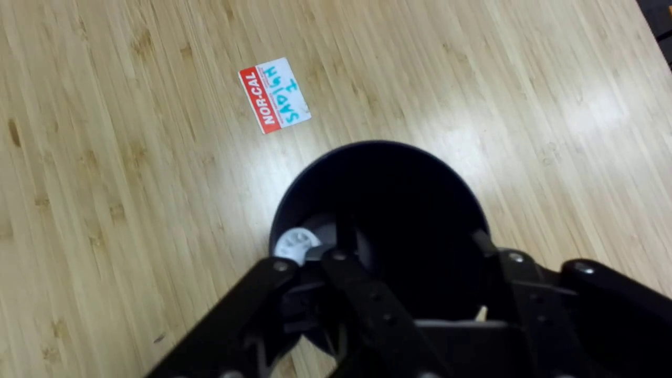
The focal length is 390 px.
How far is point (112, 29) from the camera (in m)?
0.265
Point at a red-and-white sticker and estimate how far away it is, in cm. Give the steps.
Position in the image: (279, 104)
Edge pixels: (262, 64), (287, 126)
Size in pixels = √((287 − 262)² + (126 − 64)²) = 67 px
Actual size ≈ 5.0 cm
Depth = focal length × actual size ÷ size in pixels = 390 × 5.0 ÷ 67 = 29.1 cm
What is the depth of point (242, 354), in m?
0.086
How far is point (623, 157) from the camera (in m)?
0.316
